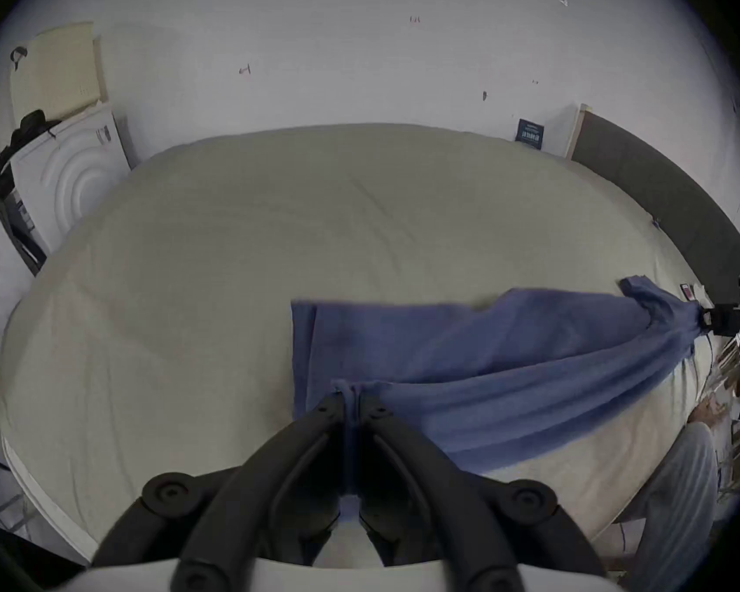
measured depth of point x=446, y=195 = 373 mm.
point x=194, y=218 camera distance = 306 mm.
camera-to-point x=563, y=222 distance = 370 mm.
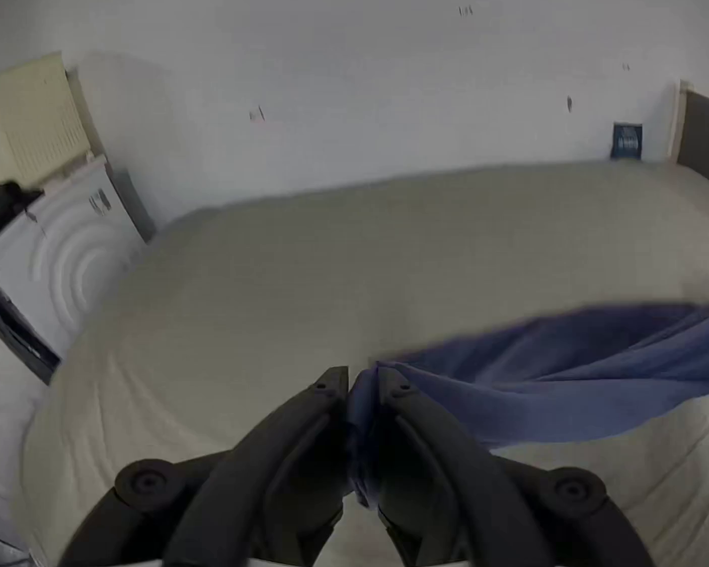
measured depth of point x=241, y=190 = 880 mm.
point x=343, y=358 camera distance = 361 mm.
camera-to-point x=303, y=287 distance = 485 mm.
